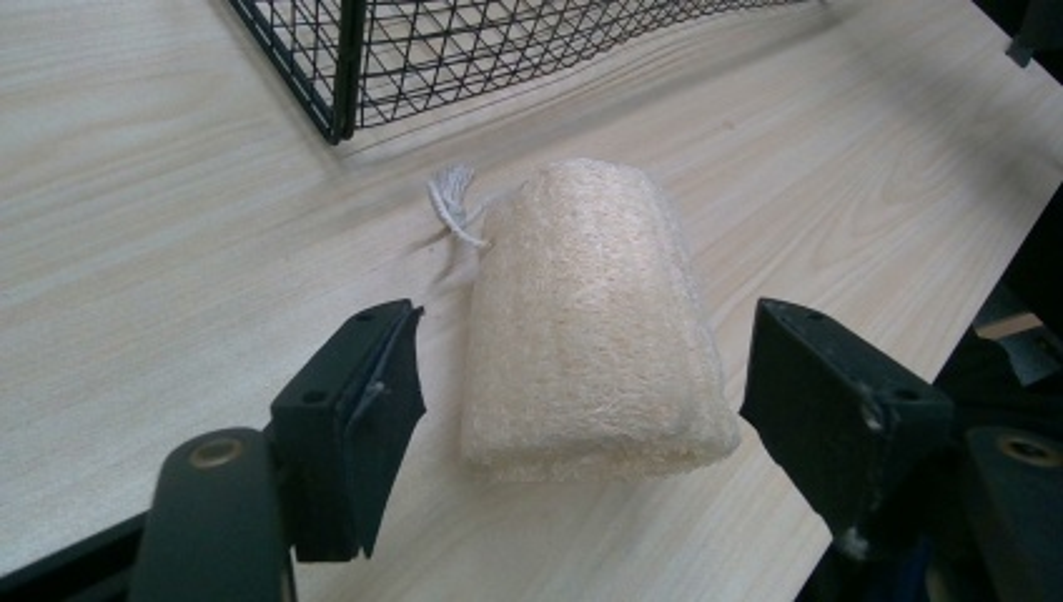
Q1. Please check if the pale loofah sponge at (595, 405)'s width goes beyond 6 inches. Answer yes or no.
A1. No.

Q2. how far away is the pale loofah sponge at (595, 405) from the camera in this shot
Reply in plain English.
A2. About 4.3 inches.

